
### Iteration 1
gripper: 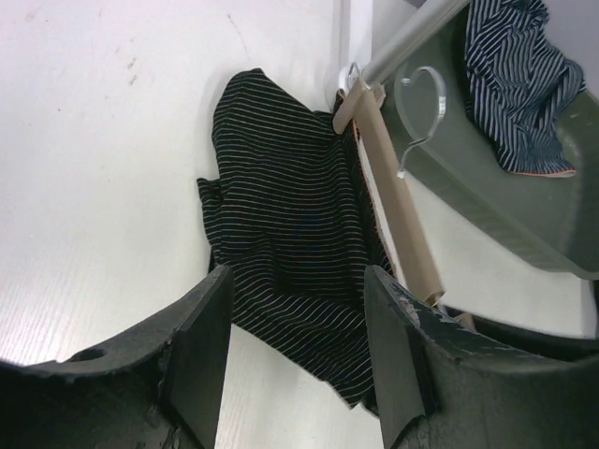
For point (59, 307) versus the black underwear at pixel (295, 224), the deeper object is the black underwear at pixel (295, 224).

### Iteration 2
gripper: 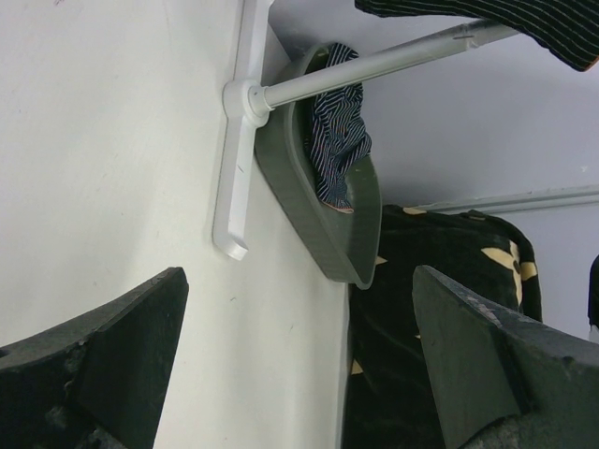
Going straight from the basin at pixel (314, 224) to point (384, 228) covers 0.277 metres.
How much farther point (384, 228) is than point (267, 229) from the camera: 0.268 metres.
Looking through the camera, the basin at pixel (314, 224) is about 0.545 metres away.

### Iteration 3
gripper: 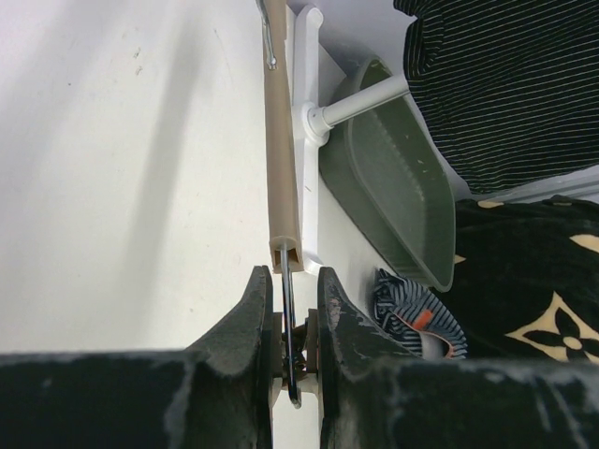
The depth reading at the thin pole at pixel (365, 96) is 0.436 metres.

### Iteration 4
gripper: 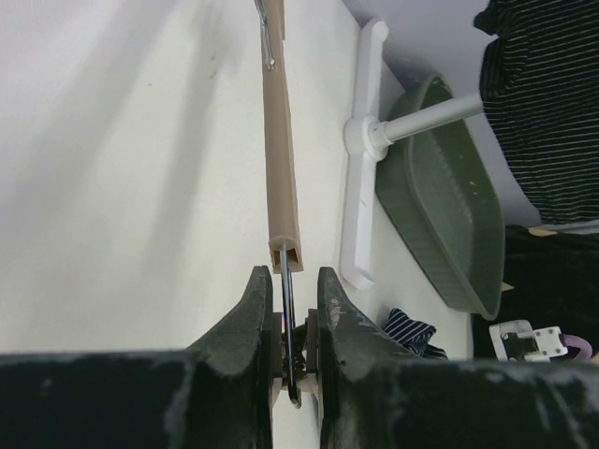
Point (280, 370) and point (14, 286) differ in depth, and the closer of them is point (280, 370).
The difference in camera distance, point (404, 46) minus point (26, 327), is 0.368 metres.
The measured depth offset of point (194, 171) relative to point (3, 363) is 0.273 metres.
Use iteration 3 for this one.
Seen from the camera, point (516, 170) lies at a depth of 0.334 metres.
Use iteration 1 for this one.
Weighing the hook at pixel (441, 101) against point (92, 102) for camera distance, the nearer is point (92, 102).
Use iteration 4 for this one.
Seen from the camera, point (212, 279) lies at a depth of 0.306 metres.
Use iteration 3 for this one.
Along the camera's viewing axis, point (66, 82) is 0.285 metres out.
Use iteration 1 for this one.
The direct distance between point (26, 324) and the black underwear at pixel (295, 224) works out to 0.210 metres.
